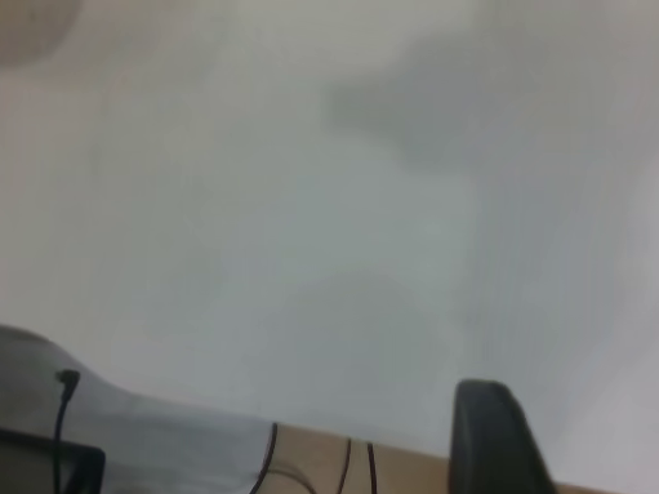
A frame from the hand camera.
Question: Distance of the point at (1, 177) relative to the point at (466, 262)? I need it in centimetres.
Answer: 21.7 centimetres

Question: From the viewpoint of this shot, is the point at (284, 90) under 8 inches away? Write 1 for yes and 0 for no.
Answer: 0

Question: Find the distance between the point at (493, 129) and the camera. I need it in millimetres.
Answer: The camera is 344 millimetres from the point at (493, 129).

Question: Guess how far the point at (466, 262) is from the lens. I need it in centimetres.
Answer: That's 36.8 centimetres.

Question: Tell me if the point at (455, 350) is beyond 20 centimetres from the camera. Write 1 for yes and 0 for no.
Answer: 1

